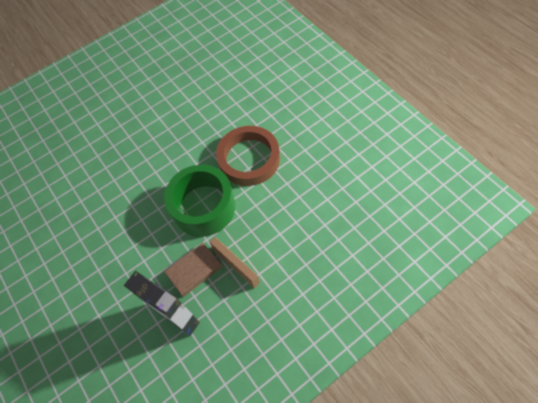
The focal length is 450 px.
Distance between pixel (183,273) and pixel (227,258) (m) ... 0.070 m
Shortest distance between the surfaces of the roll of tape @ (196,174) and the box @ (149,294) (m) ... 0.101 m
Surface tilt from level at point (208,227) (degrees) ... 90 deg
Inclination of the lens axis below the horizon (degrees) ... 63 deg
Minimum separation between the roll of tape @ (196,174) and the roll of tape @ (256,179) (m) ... 0.011 m
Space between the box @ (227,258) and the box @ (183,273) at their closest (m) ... 0.005 m
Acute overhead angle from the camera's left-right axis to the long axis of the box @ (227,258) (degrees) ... 44 deg
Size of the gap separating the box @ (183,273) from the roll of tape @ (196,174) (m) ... 0.014 m
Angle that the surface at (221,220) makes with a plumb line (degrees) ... 0 deg
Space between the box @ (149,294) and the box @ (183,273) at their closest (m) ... 0.016 m
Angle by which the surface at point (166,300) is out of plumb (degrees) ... 90 deg
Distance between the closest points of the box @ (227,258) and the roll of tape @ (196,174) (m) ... 0.019 m
